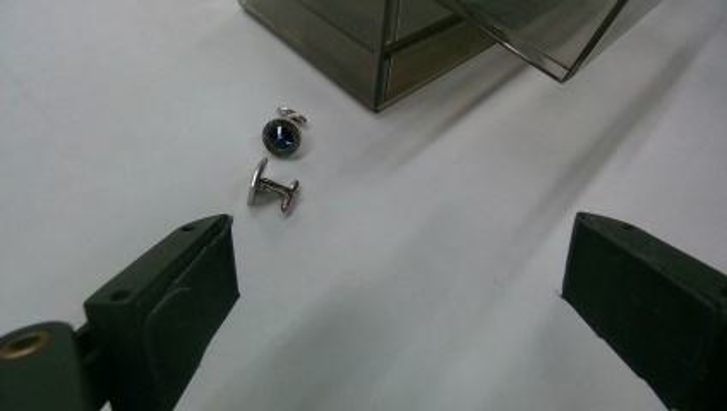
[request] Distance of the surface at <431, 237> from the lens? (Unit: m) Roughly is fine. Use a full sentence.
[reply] The range from the camera to the surface at <431, 237> is 0.16 metres.
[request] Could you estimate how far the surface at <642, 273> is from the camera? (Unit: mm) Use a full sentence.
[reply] Seen from the camera, the surface at <642, 273> lies at a depth of 67 millimetres.
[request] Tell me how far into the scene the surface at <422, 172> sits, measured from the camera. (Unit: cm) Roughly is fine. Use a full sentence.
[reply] The surface at <422, 172> sits 18 centimetres from the camera.
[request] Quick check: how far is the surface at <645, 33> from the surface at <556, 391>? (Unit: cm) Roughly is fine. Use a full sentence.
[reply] The Euclidean distance from the surface at <645, 33> to the surface at <556, 391> measures 27 centimetres.
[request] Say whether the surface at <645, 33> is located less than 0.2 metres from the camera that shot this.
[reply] No
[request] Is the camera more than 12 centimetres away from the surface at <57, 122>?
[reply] Yes
